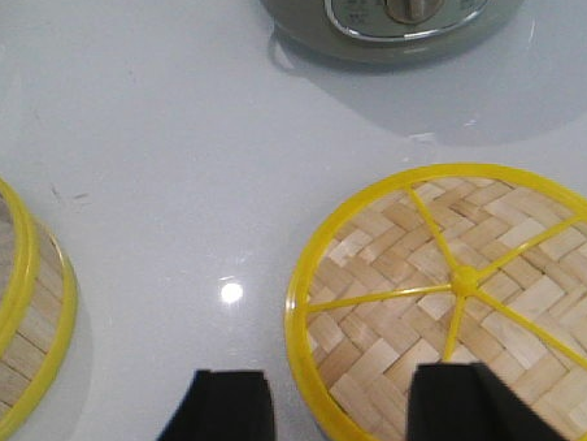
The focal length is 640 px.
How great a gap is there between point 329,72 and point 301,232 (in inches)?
6.30

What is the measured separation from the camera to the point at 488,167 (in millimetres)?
434

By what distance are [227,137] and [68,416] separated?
23.7 cm

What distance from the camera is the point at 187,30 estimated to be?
602mm

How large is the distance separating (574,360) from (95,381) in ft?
0.950

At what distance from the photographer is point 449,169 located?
1.440ft

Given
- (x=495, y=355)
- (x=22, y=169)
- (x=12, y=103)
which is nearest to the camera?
(x=495, y=355)

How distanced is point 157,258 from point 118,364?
8.1cm

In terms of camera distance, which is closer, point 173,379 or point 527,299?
point 527,299

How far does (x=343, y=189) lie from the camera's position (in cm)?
47.1

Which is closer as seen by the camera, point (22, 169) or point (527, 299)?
point (527, 299)

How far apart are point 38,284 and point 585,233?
33.7 cm

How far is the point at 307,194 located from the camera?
47.3 centimetres

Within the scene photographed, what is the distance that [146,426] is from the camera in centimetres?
39.2

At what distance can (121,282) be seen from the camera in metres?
0.454

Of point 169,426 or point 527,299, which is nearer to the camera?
point 169,426

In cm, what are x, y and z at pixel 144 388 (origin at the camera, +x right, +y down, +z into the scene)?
(-9.3, 10.5, 40.6)

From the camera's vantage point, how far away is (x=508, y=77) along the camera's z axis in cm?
50.6

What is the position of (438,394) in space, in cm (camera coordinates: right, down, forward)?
(2.4, 2.8, 10.3)

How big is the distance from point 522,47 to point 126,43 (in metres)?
0.351

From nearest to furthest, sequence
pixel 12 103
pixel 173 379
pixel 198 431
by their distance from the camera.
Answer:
pixel 198 431, pixel 173 379, pixel 12 103

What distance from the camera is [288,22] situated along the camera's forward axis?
1.702 ft

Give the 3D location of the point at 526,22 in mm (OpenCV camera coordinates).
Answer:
(197, -166, 538)
